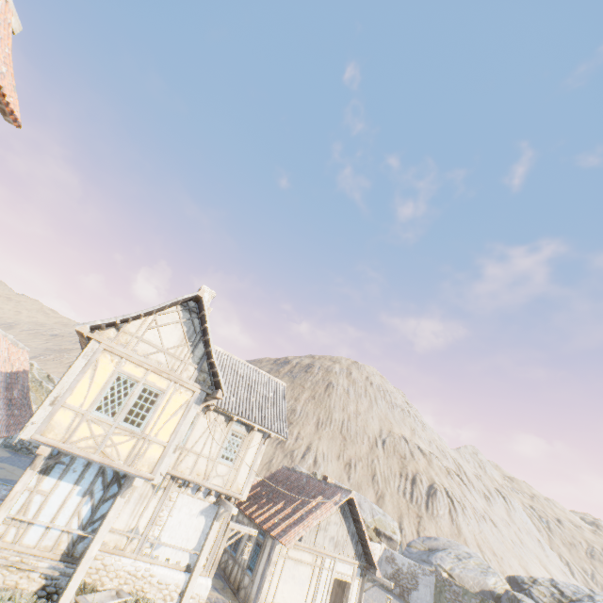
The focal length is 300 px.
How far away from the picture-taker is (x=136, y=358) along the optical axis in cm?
1006

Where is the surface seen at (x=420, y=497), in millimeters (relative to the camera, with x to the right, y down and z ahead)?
(21730, 35644, 54969)

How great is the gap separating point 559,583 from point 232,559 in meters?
34.3

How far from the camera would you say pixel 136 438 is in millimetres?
9562

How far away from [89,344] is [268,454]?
56.1 m

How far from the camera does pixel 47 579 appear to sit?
918 cm

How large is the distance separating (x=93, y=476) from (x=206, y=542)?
18.1 ft

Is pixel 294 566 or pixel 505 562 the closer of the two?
pixel 294 566

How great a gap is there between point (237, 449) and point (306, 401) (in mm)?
67822

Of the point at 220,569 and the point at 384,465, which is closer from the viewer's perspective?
the point at 220,569

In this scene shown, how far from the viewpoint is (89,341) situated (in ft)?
32.4

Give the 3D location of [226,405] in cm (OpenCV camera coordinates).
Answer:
(-348, 483, 1400)

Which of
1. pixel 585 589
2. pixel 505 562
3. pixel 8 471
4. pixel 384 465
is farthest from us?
pixel 384 465

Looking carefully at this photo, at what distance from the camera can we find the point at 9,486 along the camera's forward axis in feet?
40.0

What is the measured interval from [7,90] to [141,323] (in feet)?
21.9

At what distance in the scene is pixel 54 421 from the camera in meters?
8.66

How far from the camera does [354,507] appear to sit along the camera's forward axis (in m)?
16.0

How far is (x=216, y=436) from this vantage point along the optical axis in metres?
13.7

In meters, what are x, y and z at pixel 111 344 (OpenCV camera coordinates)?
(-6.18, 1.40, 9.81)

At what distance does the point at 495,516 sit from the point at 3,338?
86991 mm

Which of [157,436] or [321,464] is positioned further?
[321,464]

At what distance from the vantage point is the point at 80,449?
28.7 feet

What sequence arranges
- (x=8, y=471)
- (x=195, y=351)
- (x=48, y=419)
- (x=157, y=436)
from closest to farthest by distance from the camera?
(x=48, y=419) → (x=157, y=436) → (x=195, y=351) → (x=8, y=471)
